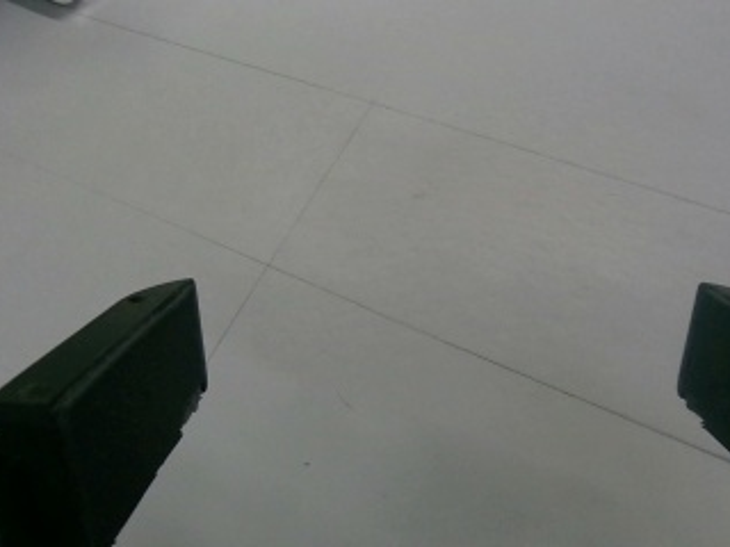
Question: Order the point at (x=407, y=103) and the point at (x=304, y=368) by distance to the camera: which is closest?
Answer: The point at (x=304, y=368)

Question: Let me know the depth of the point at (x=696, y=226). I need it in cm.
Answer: 18.3 centimetres

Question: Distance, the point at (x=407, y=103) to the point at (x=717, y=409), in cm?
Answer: 18.4 centimetres

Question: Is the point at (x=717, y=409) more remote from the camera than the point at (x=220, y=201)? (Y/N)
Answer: N

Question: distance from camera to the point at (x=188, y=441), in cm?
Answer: 17.4 centimetres

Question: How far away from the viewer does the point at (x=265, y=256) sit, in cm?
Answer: 20.2 centimetres

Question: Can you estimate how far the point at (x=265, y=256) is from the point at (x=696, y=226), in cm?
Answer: 16.9 centimetres

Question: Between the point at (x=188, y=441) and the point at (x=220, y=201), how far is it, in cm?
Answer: 9.9 centimetres

